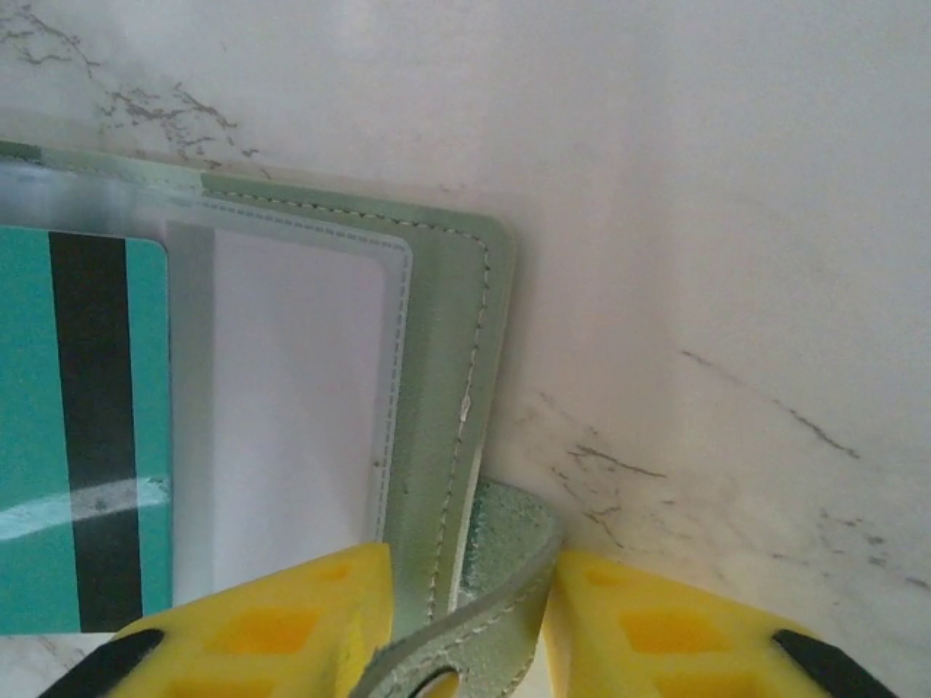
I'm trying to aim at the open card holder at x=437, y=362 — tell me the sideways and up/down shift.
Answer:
5 millimetres left / 34 millimetres up
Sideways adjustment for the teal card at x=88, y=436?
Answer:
76 millimetres left
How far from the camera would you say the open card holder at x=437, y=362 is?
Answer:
Around 88 millimetres
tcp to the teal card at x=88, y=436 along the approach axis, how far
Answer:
Around 25 millimetres
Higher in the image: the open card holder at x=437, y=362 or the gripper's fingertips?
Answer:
The open card holder at x=437, y=362
